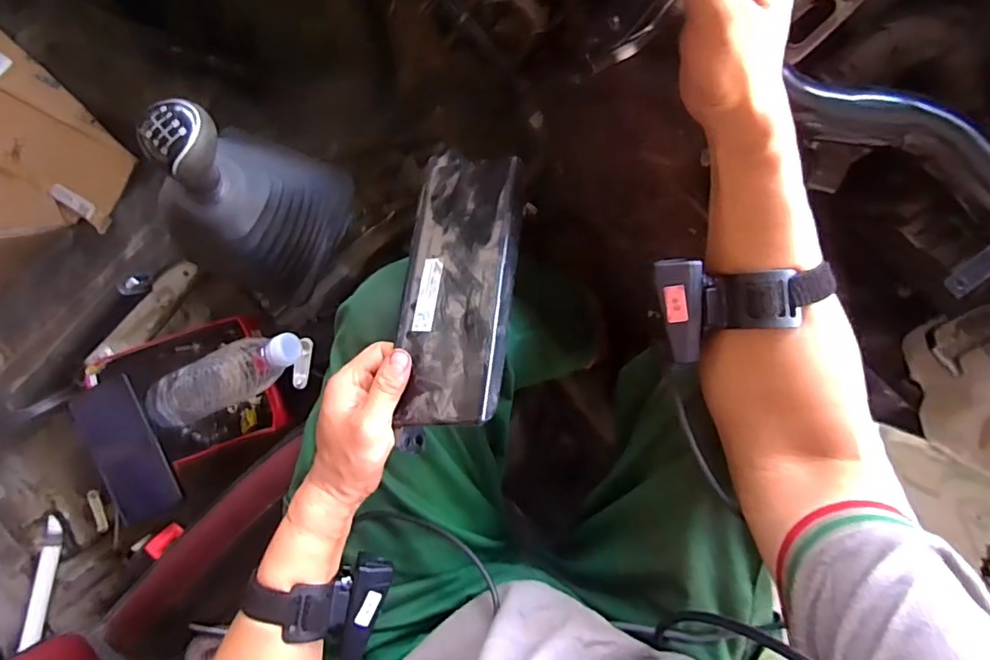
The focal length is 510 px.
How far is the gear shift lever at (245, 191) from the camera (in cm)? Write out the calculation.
Edge pixels: (138, 138), (346, 233)
True size ≈ 20.6 cm
Size in the image = √((346 − 138)² + (233 − 138)²) = 229 px
Distance = focal length × true size / size in the image = 510 × 20.6 / 229 = 45.9 cm
